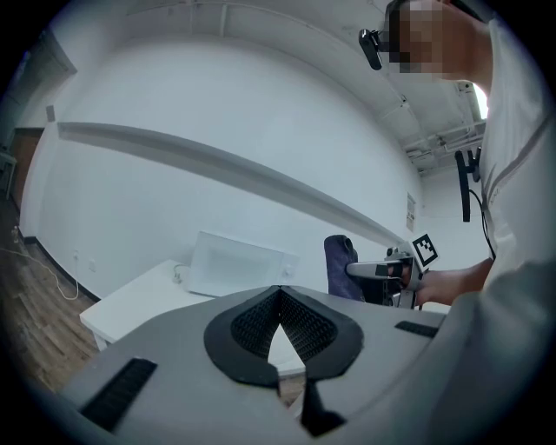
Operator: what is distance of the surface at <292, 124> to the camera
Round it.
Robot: 0.89 meters.
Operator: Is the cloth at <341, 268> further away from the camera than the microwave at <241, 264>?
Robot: No.
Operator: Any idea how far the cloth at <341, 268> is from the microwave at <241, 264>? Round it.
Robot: 0.39 meters.
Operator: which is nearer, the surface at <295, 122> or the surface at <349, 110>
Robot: The surface at <295, 122>.
